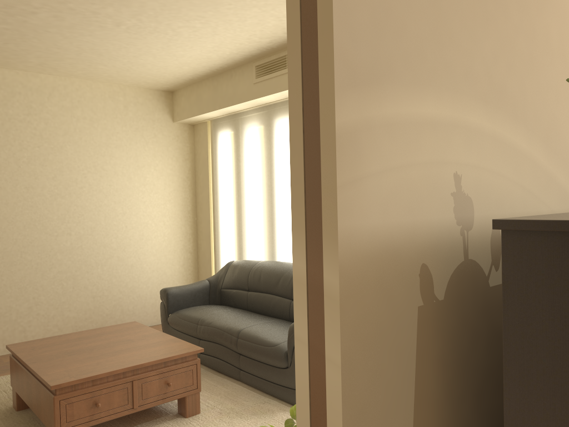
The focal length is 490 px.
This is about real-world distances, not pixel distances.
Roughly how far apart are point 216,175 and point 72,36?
2439mm

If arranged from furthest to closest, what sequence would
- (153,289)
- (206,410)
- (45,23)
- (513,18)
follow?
(153,289) > (45,23) > (206,410) > (513,18)

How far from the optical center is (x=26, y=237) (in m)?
5.31

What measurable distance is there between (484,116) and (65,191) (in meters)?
5.35

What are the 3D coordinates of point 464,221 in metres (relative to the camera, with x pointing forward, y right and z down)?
(1.03, 0.37, 0.02)

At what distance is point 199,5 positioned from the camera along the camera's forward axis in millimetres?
3646

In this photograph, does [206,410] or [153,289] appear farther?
[153,289]

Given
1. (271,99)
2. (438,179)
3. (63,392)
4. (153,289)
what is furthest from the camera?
(153,289)

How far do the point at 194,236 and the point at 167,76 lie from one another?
213 centimetres

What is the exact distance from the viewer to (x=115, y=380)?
10.5 feet

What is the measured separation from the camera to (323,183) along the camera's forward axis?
0.80m

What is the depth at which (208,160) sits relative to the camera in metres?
6.40

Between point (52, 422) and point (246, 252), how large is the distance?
10.1ft

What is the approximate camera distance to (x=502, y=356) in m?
1.14

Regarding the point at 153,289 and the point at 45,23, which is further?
the point at 153,289

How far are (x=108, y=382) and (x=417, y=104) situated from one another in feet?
9.58

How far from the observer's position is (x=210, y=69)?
5.41m

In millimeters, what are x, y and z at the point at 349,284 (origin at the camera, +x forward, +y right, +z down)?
(794, 104, 114)

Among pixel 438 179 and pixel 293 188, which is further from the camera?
pixel 438 179

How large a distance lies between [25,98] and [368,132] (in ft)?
17.9

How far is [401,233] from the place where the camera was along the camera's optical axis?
2.90ft

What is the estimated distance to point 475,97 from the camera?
1055mm

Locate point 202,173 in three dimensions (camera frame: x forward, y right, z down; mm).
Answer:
(6511, -1083, -525)
